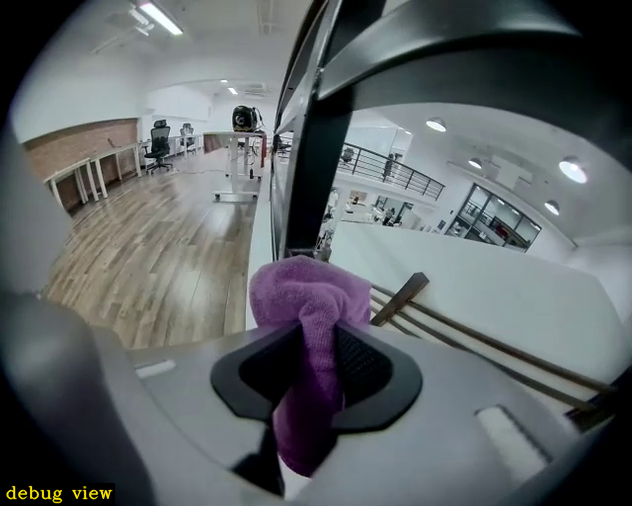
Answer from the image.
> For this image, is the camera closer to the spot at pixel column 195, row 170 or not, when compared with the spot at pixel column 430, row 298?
no
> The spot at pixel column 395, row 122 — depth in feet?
11.2 ft
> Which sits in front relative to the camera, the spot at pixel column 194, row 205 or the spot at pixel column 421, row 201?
the spot at pixel column 194, row 205
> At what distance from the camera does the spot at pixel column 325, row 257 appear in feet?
12.2 ft
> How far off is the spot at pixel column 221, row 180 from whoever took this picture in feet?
7.0 ft
